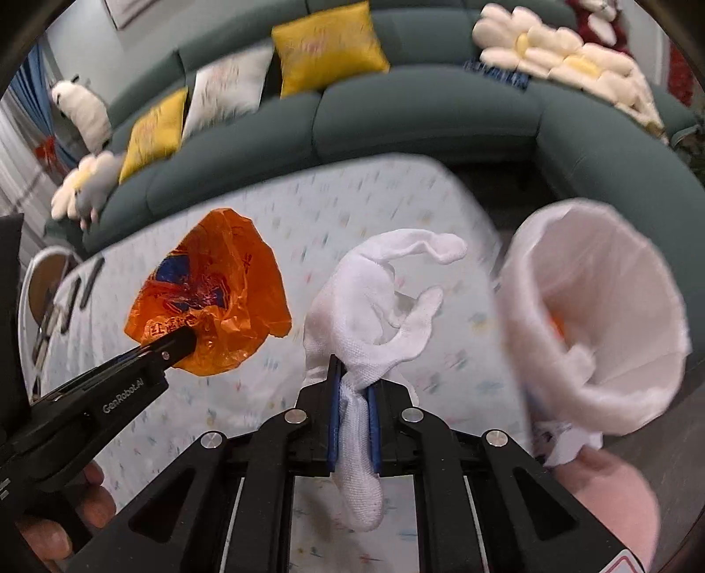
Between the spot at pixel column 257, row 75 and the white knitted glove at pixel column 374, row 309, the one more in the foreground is the white knitted glove at pixel column 374, row 309.
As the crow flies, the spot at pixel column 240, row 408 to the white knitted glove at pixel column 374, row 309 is 19 cm.
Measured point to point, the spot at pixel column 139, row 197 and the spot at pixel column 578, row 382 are 131 cm apart.
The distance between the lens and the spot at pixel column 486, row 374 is 20 cm.
